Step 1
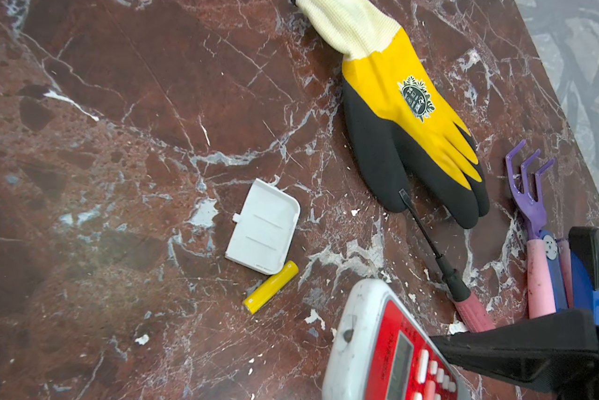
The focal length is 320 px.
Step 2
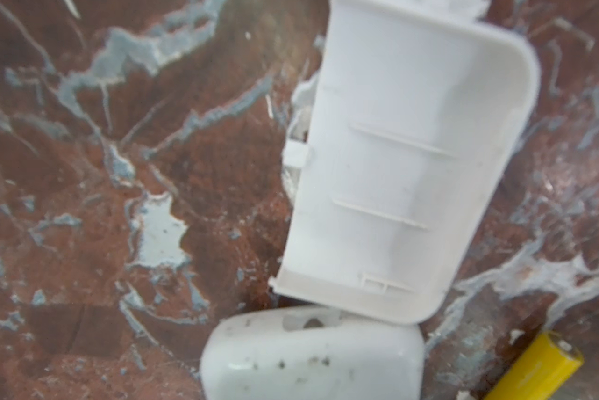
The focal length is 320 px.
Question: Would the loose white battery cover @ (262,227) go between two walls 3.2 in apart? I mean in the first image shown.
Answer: Yes

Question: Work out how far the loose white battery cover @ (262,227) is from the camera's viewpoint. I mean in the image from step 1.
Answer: Roughly 8.7 in

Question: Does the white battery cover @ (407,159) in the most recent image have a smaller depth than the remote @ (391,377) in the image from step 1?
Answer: Yes

